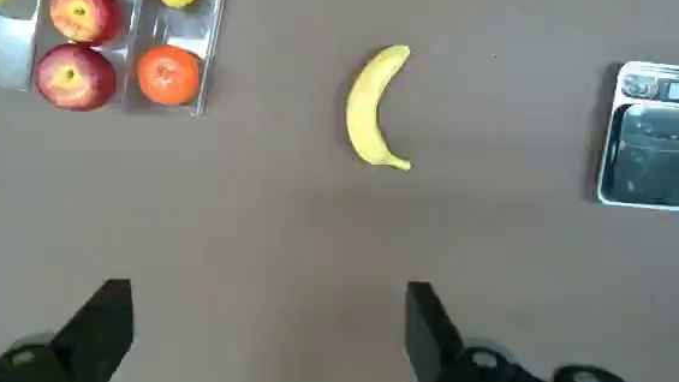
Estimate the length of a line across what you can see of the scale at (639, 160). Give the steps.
Actual size ≈ 20.2 cm
Opposite edges: (637, 205), (648, 63)
Size in the image = √((648 − 637)² + (205 − 63)²) = 142 px
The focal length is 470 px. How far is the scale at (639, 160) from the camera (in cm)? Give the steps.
Distance from the camera = focal length × actual size / size in the image = 470 × 20.2 / 142 = 66.9 cm
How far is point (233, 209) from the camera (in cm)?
66.3
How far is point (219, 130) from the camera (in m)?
0.65
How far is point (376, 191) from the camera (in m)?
0.67
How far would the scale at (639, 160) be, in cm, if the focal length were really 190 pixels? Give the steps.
Distance from the camera = focal length × actual size / size in the image = 190 × 20.2 / 142 = 27.0 cm
